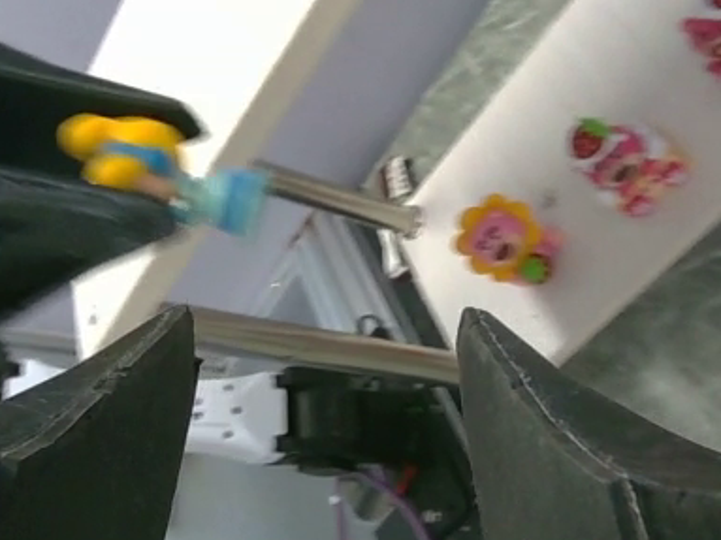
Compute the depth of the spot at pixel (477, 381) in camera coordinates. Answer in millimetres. 126 millimetres.
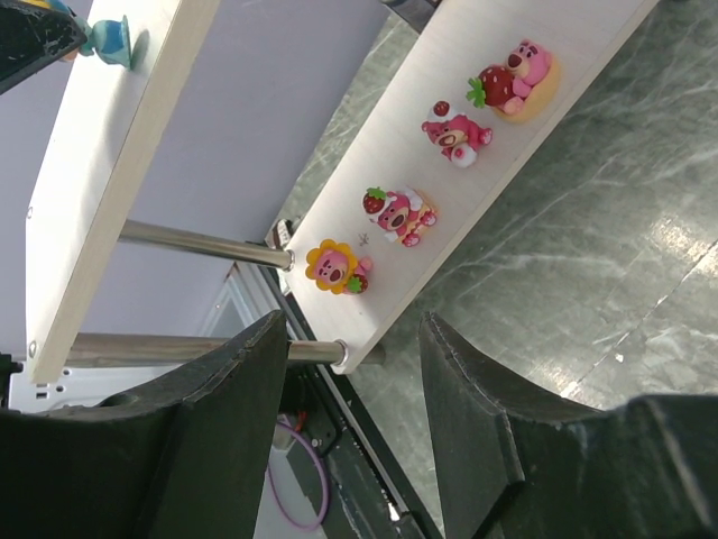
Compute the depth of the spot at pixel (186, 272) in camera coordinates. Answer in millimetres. 778 millimetres.
